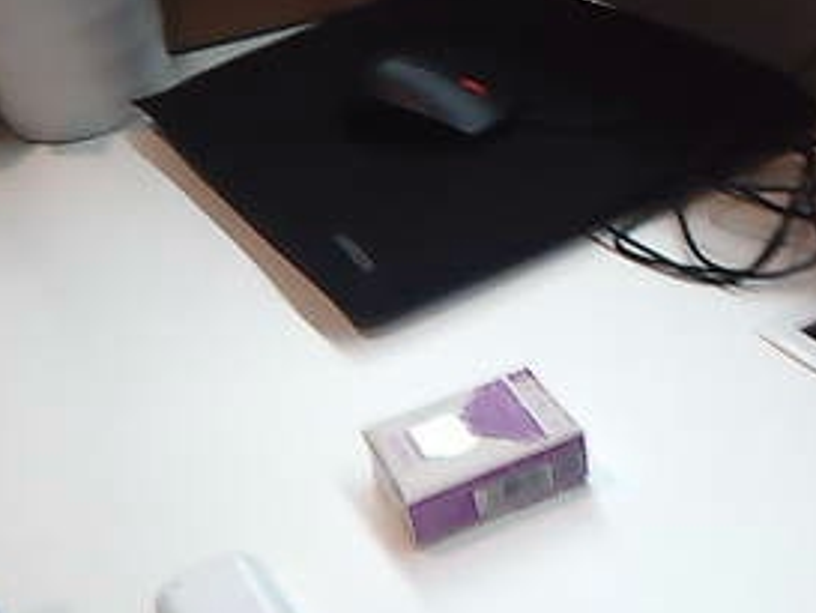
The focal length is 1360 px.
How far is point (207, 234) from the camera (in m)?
0.775
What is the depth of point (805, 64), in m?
0.715
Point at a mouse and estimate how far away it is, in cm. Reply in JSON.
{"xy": [410, 85], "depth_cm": 75.5}
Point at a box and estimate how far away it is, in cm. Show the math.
Pixel: (497, 450)
Edges: (385, 491), (572, 418)
Apparent size = sqrt((572 - 385)**2 + (491 - 418)**2) = 201 px
Real size ~ 7.7 cm
Depth = focal length * real size / apparent size = 1360 * 7.7 / 201 = 52.1 cm
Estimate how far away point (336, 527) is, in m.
0.542
